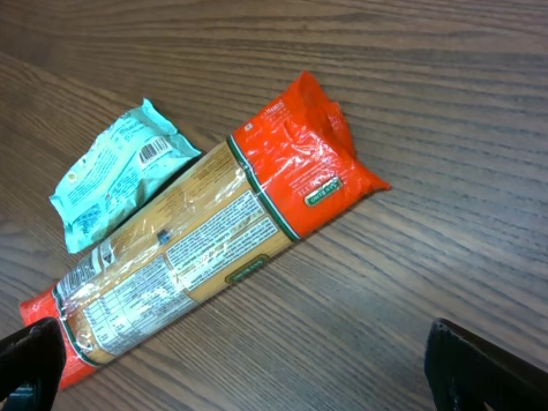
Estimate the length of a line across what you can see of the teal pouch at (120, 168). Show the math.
Actual span ≈ 12.4 cm
Opposite edges: (62, 220), (172, 124)
Span in pixels = √((172 - 62)² + (220 - 124)²) = 146 px
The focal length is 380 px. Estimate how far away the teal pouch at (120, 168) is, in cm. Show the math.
Depth = focal length · actual span / span in pixels = 380 · 12.4 / 146 = 32.3 cm
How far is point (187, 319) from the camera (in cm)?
27.9
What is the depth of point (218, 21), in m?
0.322
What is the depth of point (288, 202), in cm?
23.0
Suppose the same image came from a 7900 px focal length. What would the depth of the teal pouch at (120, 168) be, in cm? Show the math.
Depth = focal length · actual span / span in pixels = 7900 · 12.4 / 146 = 671.0 cm
